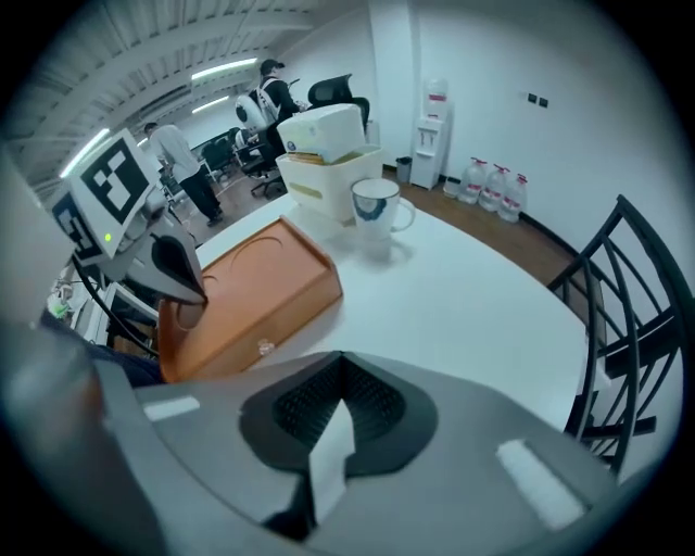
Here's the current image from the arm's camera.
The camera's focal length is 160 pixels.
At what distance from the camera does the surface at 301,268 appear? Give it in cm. 18.4
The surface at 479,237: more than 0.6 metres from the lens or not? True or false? True
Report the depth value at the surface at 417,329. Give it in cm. 19.5
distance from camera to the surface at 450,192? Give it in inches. 64.4
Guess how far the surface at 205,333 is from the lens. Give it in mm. 146
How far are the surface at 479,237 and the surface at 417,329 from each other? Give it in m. 1.593
